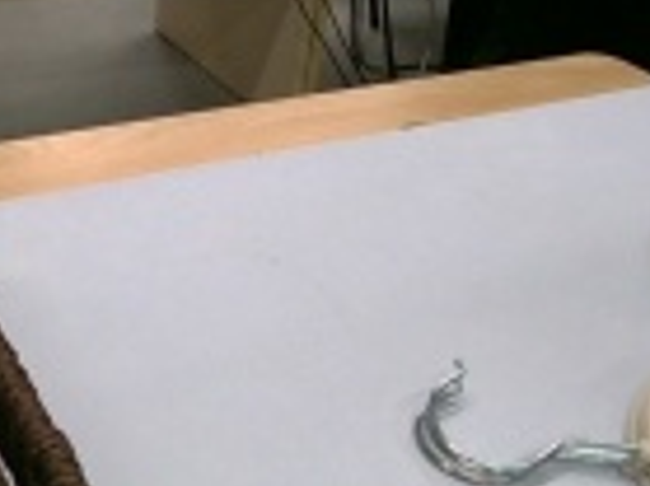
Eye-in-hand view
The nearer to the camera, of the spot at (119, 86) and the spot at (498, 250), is the spot at (498, 250).
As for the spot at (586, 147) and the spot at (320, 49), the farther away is the spot at (320, 49).
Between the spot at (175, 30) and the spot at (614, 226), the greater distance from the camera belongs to the spot at (175, 30).
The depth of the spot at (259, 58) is 2.0 m.
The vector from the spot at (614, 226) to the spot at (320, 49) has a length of 1.4 m.
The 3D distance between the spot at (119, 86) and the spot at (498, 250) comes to 1.6 m.
